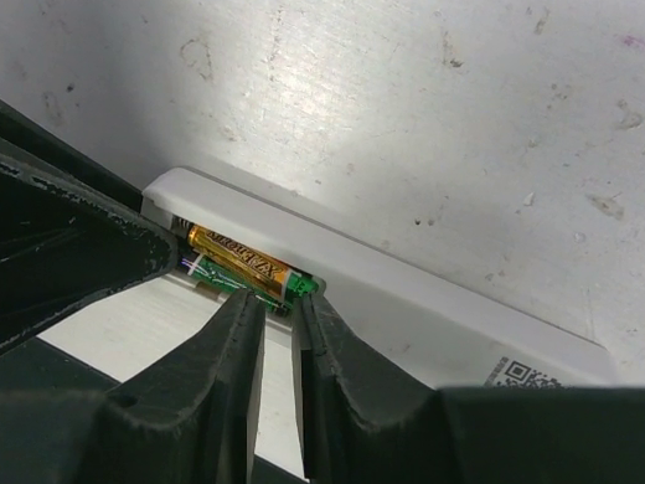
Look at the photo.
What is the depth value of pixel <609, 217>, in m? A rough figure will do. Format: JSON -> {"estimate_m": 0.15}
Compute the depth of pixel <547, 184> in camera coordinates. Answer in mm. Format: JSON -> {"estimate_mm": 150}
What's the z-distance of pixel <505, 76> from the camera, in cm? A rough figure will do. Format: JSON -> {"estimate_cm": 14}
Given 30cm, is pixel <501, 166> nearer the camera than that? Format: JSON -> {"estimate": true}
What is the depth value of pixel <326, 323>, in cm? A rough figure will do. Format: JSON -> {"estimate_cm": 11}
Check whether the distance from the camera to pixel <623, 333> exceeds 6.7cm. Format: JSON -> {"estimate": true}
